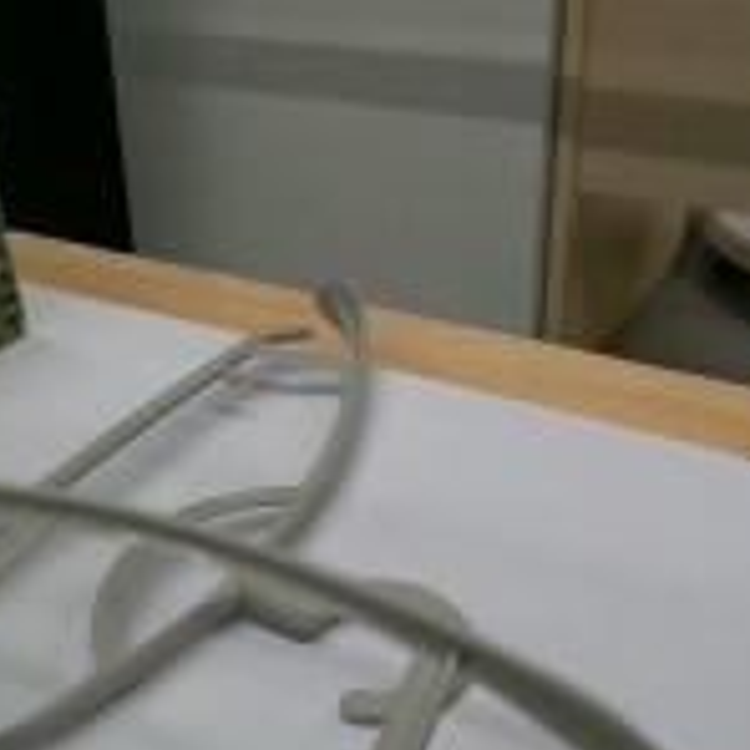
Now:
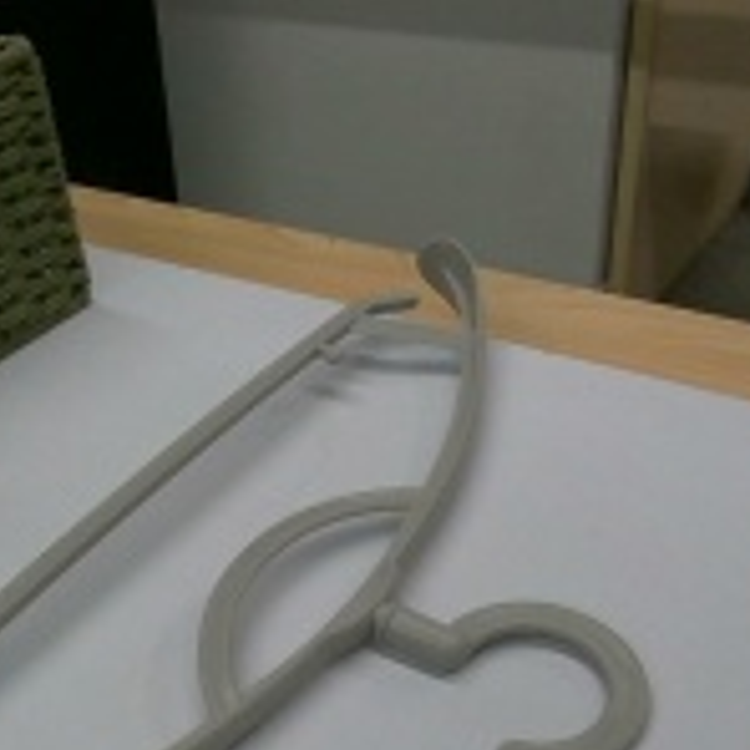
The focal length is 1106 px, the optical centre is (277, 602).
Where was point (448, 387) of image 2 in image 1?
[334, 406]
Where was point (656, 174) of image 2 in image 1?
[586, 237]
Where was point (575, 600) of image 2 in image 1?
[422, 580]
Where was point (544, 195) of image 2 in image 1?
[482, 255]
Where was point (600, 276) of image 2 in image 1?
[536, 329]
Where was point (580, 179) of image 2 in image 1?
[514, 241]
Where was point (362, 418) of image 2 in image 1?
[256, 431]
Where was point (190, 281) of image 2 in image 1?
[115, 315]
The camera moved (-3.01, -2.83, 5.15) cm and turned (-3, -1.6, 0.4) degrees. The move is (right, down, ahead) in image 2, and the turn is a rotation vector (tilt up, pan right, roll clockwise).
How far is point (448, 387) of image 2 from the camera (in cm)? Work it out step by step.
In image 1: (334, 406)
Lens distortion: small
Without the rotation = (334, 406) rotated by (3, 1.6, -0.4) degrees = (364, 345)
Parallax in x = 364 - 448 = -84 px
Pixels from centre = 364 - 277 = 87 px
Depth = (focal length × move right - pixels from centre × move ahead) / parallax = (1106 × (-3.01) - 87 × 5.15) / (-84) = (-3329.06 - 448.05) / (-84) = -3777.11 / (-84) = 45.0 cm
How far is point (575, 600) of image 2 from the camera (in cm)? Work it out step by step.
In image 1: (422, 580)
Lens distortion: small
Without the rotation = (422, 580) rotated by (3, 1.6, -0.4) degrees = (454, 521)
Parallax in x = 454 - 575 = -121 px
Pixels from centre = 454 - 277 = 177 px
Depth = (focal length × move right - pixels from centre × move ahead) / parallax = (1106 × (-3.01) - 177 × 5.15) / (-121) = (-3329.06 - 911.55) / (-121) = -4240.61 / (-121) = 35.0 cm
